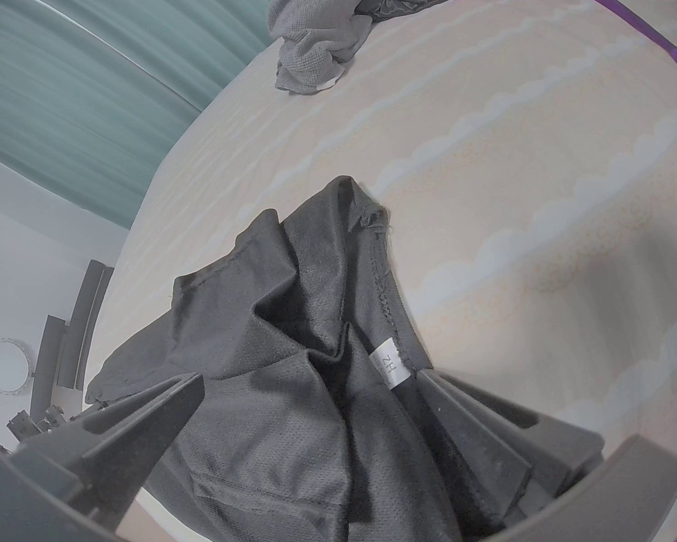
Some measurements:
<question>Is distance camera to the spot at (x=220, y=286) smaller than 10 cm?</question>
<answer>No.</answer>
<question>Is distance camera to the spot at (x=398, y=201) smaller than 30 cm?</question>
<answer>Yes.</answer>
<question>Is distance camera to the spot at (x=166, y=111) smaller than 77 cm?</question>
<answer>No.</answer>
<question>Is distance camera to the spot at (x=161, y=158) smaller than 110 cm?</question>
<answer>No.</answer>
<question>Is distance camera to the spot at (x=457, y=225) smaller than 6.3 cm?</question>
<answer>No.</answer>
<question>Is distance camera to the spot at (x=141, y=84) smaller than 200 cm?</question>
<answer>Yes.</answer>
